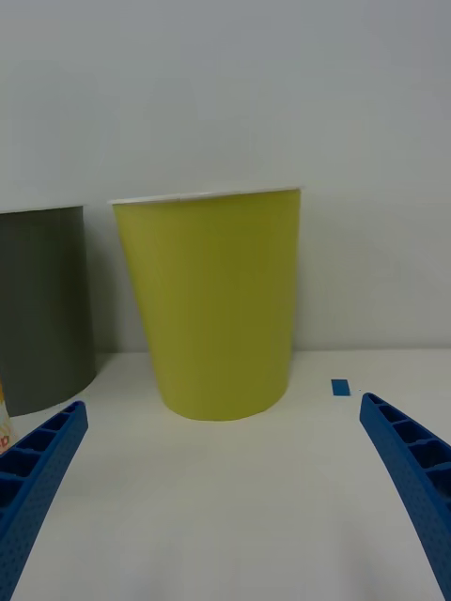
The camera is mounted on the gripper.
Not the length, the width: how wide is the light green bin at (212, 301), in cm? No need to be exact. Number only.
17
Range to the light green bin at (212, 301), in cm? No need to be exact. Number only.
35
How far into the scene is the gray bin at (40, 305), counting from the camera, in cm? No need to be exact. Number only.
41
